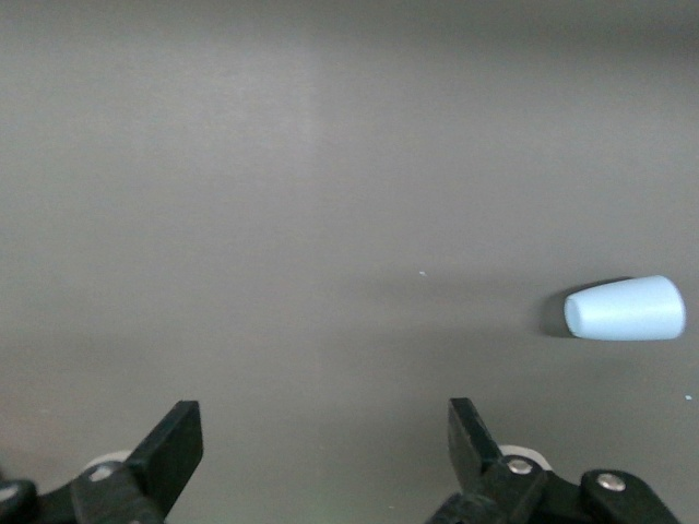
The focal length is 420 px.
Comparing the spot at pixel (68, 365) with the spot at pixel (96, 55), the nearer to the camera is the spot at pixel (96, 55).
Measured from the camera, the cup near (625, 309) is 0.493 m away.
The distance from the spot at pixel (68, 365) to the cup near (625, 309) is 0.714 m.
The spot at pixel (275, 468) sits 0.604 m from the camera.
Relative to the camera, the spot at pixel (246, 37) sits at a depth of 0.484 m.
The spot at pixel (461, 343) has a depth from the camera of 0.564 m.
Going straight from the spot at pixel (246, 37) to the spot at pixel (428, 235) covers 0.317 m.
